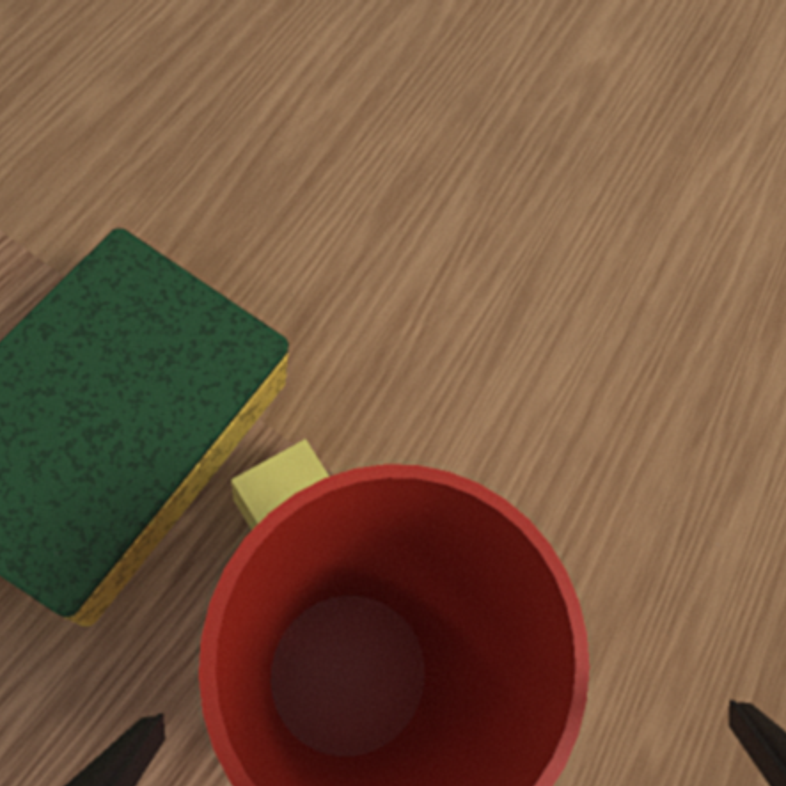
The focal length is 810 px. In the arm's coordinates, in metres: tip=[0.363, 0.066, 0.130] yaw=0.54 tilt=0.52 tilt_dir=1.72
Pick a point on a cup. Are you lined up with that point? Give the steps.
Cup: pixel (394, 664)
Spot straight below the gripper: (366, 714)
Error right in the image ≈ 0.009 m
Error up in the image ≈ 0.015 m
Image right, in the arm's axes = (cos(yaw), sin(yaw)) = (cos(0.54), sin(0.54)) = (0.858, 0.514)
Image up, in the arm's axes = (-sin(yaw), cos(yaw)) = (-0.514, 0.858)
Move = error right × image right + error up × image up = 0.009 × (0.858, 0.514) + 0.015 × (-0.514, 0.858) = (0.000, 0.017) m
Goal = tip + move = (0.363, 0.066) + (0.000, 0.017) = (0.363, 0.083) m
Distance to move = √(0.000² + 0.017²) = 0.017 m
Lined up (within 0.02 m)? 0.017 < 0.02, so yes
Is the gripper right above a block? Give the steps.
Block: pixel (275, 481)
Spot straight below the gripper: (366, 714)
Error right in the image ≈ -0.031 m
Error up in the image ≈ 0.069 m
Image right, in the arm's axes = (cos(yaw), sin(yaw)) = (cos(0.54), sin(0.54)) = (0.858, 0.514)
Image up, in the arm's axes = (-sin(yaw), cos(yaw)) = (-0.514, 0.858)
Move = error right × image right + error up × image up = -0.031 × (0.858, 0.514) + 0.069 × (-0.514, 0.858) = (-0.062, 0.043) m
Goal = tip + move = (0.363, 0.066) + (-0.062, 0.043) = (0.301, 0.109) m
Distance to move = √((-0.062)² + 0.043²) = 0.075 m
Lined up (within 0.02 m)? 0.075 ≥ 0.02, so no
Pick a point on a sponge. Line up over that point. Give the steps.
Sponge: pixel (89, 426)
Spot straight below the gripper: (366, 714)
Error right in the image ≈ -0.084 m
Error up in the image ≈ 0.081 m
Image right, in the arm's axes = (cos(yaw), sin(yaw)) = (cos(0.54), sin(0.54)) = (0.858, 0.514)
Image up, in the arm's axes = (-sin(yaw), cos(yaw)) = (-0.514, 0.858)
Move = error right × image right + error up × image up = -0.084 × (0.858, 0.514) + 0.081 × (-0.514, 0.858) = (-0.114, 0.026) m
Goal = tip + move = (0.363, 0.066) + (-0.114, 0.026) = (0.249, 0.092) m
Distance to move = √((-0.114)² + 0.026²) = 0.117 m
Lined up before the move (within 0.02 m)? 0.117 ≥ 0.02, so no
